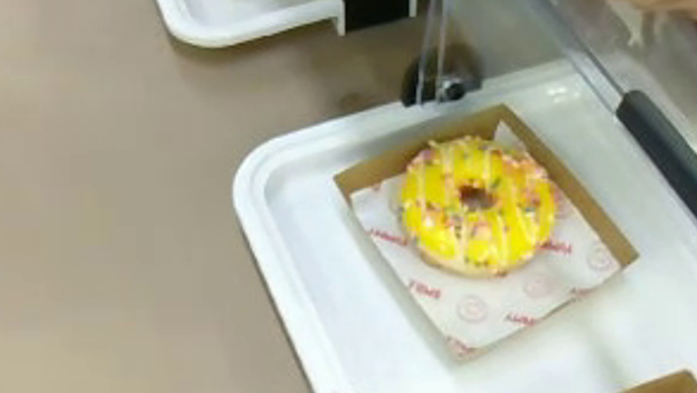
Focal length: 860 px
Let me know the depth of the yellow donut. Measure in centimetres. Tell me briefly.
51.0 cm.
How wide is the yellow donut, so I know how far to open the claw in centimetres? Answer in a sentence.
I'd estimate 9.2 cm.
